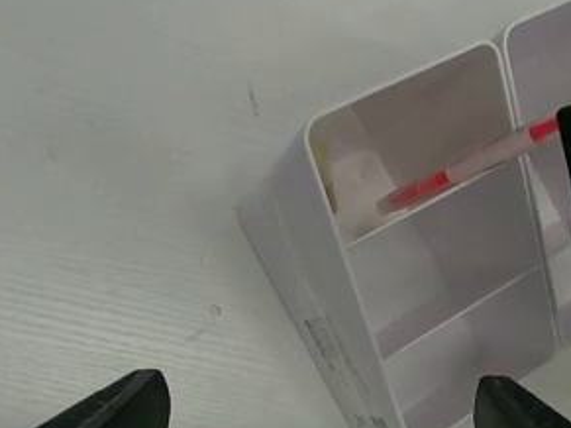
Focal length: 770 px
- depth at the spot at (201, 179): 41.0 cm
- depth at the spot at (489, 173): 34.9 cm
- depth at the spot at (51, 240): 38.3 cm
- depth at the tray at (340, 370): 36.8 cm
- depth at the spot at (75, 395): 36.8 cm
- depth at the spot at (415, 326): 41.6 cm
